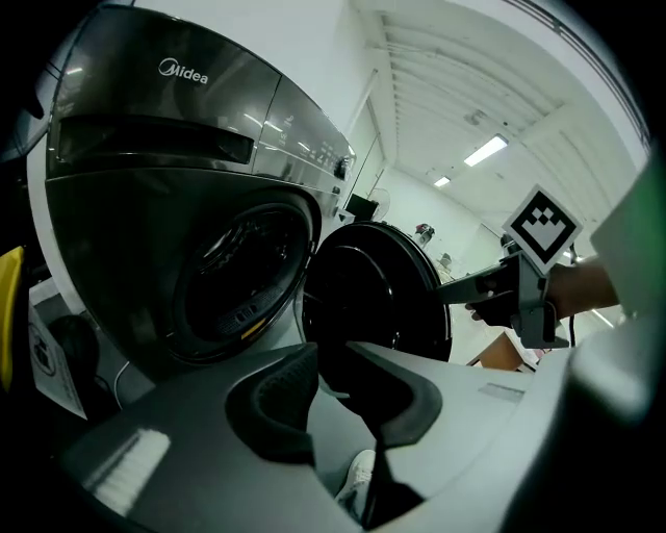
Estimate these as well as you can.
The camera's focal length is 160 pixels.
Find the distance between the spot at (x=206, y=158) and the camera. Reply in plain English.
About 11 centimeters.

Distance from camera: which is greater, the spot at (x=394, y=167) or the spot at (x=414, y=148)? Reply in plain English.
It would be the spot at (x=394, y=167).

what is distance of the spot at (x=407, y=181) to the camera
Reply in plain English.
It's roughly 493 centimeters from the lens.

